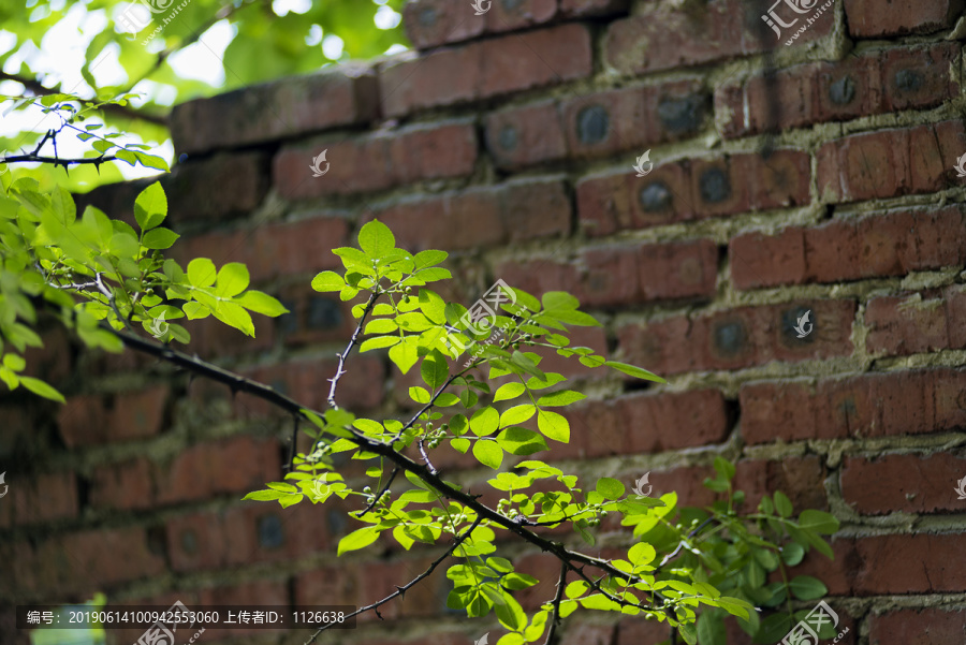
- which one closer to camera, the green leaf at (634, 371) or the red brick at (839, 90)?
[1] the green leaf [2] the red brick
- 1
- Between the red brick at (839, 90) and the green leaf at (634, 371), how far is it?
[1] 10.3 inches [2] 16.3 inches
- 2
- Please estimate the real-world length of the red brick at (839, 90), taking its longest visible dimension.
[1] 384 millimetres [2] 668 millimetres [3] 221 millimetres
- 3
